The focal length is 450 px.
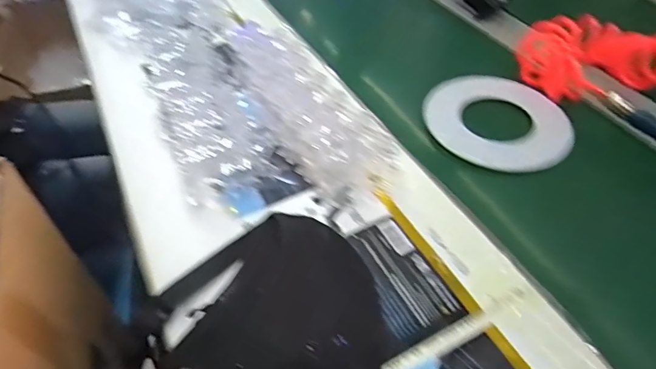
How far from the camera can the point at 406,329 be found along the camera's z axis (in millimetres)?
419

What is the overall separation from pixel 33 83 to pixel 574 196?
1.394m

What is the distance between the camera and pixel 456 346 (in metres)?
0.411

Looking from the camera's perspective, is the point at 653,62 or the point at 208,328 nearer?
the point at 208,328

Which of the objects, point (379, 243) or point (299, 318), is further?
point (379, 243)

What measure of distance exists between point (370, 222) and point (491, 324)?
0.535 ft

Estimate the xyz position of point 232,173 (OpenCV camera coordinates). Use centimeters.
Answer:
(-11.3, -1.3, 52.6)

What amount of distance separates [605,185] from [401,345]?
49.7 cm

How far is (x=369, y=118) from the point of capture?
20.01 inches

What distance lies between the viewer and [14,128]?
2.509 feet

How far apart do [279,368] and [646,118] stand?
0.604 m

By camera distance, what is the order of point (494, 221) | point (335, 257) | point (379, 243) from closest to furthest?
point (335, 257), point (379, 243), point (494, 221)

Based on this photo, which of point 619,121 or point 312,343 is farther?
point 619,121

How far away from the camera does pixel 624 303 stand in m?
0.796

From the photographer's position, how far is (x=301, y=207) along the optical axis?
0.518m

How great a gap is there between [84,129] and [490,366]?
80.6cm

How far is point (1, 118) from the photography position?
767mm

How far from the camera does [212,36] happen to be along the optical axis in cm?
77.7

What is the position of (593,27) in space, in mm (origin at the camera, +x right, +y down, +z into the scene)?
(427, -253, 718)

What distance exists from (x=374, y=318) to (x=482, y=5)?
66.5 centimetres

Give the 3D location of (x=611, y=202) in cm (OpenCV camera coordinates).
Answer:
(44.3, 2.8, 69.6)

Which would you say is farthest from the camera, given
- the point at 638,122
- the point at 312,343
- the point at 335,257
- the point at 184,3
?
the point at 184,3

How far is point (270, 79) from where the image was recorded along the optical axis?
0.556 m
